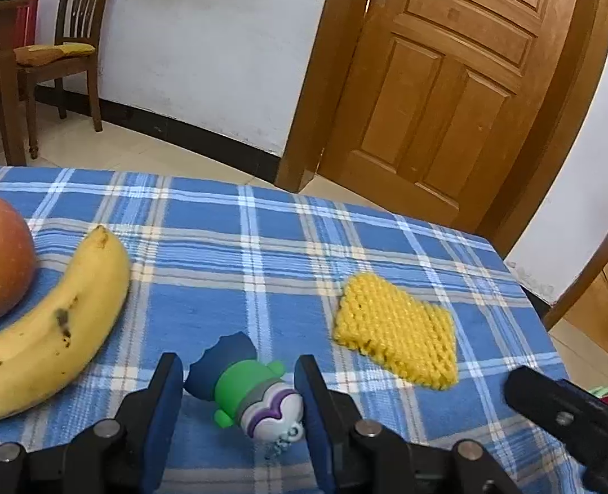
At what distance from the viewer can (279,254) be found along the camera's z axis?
232mm

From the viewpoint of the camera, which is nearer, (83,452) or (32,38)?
(83,452)

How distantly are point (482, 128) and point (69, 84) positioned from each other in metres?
2.04

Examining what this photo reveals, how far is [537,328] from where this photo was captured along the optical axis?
280 mm

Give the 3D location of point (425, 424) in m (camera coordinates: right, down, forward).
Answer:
(0.071, 0.094, 0.164)

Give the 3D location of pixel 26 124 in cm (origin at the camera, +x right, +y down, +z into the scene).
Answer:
(-123.9, -61.1, 114.5)

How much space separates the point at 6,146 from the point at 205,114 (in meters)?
0.83

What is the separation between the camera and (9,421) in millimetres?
92

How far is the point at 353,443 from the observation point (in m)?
0.07

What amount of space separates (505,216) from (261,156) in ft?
3.33

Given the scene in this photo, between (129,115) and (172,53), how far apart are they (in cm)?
43.0

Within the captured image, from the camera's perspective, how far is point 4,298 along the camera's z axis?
112mm

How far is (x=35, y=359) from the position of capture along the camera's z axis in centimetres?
9.4

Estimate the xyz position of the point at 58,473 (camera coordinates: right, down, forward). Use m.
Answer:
(-0.054, 0.052, 0.051)

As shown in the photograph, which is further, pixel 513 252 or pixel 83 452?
pixel 513 252

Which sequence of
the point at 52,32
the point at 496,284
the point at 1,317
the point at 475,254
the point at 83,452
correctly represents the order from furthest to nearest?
the point at 52,32, the point at 475,254, the point at 496,284, the point at 1,317, the point at 83,452

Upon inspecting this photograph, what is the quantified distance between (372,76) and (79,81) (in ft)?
4.85

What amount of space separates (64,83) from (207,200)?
75.75 inches

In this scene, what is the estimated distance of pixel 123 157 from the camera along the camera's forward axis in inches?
52.11

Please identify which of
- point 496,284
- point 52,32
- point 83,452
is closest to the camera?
point 83,452

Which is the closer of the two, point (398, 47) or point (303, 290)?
point (303, 290)

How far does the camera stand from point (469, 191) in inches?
53.95

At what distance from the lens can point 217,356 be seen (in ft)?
0.38
